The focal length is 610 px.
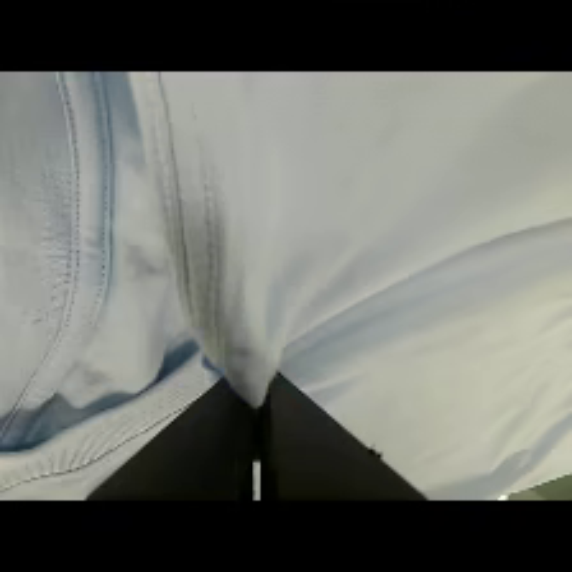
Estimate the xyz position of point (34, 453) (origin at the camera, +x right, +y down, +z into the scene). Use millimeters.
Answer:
(-85, 58, 226)

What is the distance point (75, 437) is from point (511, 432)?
0.302m

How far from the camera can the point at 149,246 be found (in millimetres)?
197

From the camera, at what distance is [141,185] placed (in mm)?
183

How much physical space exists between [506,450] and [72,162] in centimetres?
37.0

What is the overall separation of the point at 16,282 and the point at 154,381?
7.1 centimetres

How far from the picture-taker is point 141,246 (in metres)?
0.196

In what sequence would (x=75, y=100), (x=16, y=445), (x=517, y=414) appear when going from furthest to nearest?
1. (x=517, y=414)
2. (x=16, y=445)
3. (x=75, y=100)

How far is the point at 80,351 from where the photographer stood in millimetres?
211

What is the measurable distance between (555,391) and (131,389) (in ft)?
0.977

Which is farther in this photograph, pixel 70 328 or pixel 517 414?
pixel 517 414

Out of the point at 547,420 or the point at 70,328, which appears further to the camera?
the point at 547,420

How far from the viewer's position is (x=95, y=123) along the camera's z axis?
16.7 centimetres

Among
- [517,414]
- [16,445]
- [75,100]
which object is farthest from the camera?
[517,414]

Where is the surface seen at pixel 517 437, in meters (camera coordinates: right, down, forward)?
(0.173, 0.098, 0.423)

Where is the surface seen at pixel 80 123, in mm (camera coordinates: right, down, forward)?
(-50, -46, 165)

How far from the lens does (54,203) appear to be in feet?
0.576

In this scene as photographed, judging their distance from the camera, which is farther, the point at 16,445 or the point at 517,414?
the point at 517,414

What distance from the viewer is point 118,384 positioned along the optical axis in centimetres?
22.8

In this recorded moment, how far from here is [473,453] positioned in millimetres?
406

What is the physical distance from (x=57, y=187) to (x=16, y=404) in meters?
0.083

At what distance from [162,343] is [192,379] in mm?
26

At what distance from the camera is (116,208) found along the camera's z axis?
0.184 m
